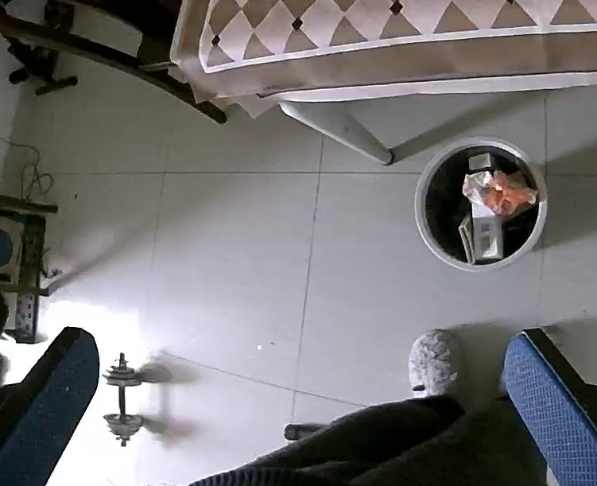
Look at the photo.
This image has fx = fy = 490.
Prompt: Which is the more distant of point column 66, row 351 and point column 151, row 438?
Response: point column 151, row 438

Prompt: Between point column 151, row 438 and point column 215, row 402, how far is it?
Response: 0.33 m

Prompt: Need to know the nearer one: point column 145, row 430 or point column 477, row 392.
Response: point column 477, row 392

Prompt: From this vantage point, how far off is point column 426, row 235?
Response: 0.90 m

Prompt: does the camera sit more than 2 m from point column 215, row 402
Answer yes or no.
Response: no

Prompt: What is the direct line distance between point column 66, row 351 and point column 145, row 430?
Response: 1.66 m

